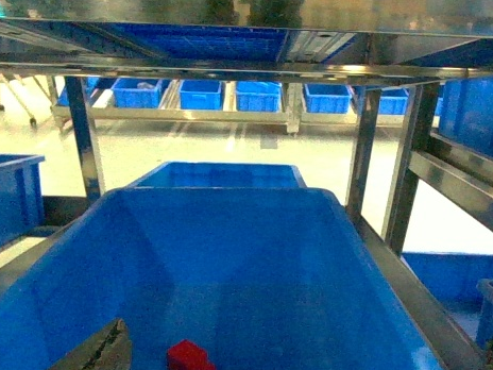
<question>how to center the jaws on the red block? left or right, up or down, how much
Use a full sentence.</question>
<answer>Move 95 mm to the left and 281 mm down to align with the red block.</answer>
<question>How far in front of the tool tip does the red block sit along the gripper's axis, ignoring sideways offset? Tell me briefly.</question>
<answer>270 mm in the pointing direction.</answer>
